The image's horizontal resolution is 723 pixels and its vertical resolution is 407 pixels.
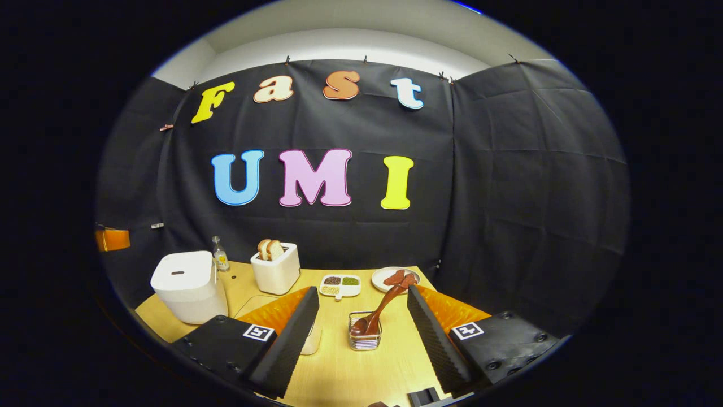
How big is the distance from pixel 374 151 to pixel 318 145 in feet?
0.922

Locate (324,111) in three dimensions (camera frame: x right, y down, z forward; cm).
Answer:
(-19.5, -56.1, 78.8)

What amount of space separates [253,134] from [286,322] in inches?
37.76

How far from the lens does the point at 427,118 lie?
0.928 metres

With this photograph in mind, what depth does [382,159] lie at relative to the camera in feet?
2.898

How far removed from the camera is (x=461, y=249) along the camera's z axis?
2.967 feet

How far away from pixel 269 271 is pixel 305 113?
0.820 m

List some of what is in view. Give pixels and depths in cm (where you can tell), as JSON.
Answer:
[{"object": "wooden table", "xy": [338, 379]}, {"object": "small bottle", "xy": [221, 254], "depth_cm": 60.3}, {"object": "rice cooker", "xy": [187, 285]}, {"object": "wire chopstick holder", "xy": [365, 333]}, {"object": "white toaster", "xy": [276, 265], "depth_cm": 52.7}, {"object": "wooden spoon", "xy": [381, 308], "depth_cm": 35.8}]

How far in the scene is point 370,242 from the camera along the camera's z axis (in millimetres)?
912

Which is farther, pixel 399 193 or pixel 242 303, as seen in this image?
pixel 399 193

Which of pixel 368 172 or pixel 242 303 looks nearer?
pixel 242 303

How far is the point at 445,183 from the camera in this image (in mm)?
975

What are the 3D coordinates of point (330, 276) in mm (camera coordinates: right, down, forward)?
(-137, 331, 707)

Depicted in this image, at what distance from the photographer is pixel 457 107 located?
94.2 cm

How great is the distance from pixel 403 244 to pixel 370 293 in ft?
1.411

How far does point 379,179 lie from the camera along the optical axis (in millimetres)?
890

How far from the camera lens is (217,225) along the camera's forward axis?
2.381ft
